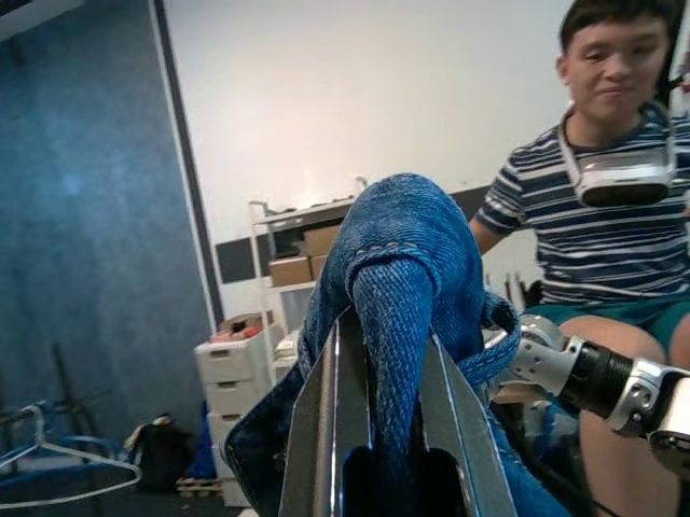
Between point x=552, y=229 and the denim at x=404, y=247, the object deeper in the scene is point x=552, y=229.
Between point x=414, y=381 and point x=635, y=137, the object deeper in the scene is point x=635, y=137.
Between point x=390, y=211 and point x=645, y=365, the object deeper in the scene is point x=645, y=365.
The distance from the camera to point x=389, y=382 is 0.069 m.
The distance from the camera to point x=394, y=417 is 0.068 m.
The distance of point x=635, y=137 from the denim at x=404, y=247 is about 0.929 m.
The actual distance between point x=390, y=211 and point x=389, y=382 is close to 0.043 m.
